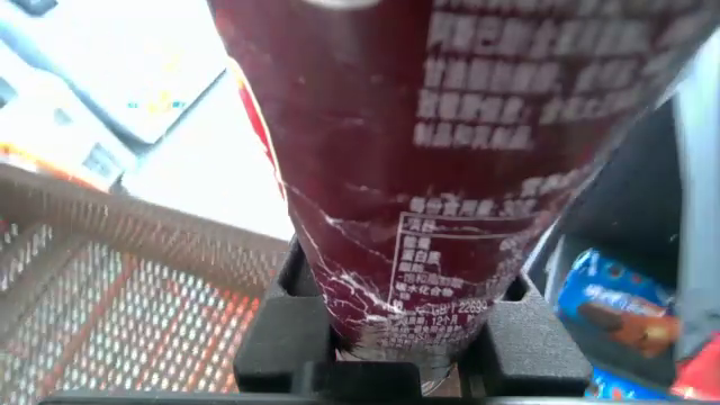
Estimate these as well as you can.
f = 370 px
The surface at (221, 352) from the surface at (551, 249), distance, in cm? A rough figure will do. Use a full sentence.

The direct distance between the surface at (221, 352) and the surface at (551, 249) works out to 64 centimetres.

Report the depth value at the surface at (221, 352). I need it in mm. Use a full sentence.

From the lens, the surface at (221, 352) is about 318 millimetres away.

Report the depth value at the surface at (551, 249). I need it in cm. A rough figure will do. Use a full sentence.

The surface at (551, 249) has a depth from the camera of 72 centimetres.

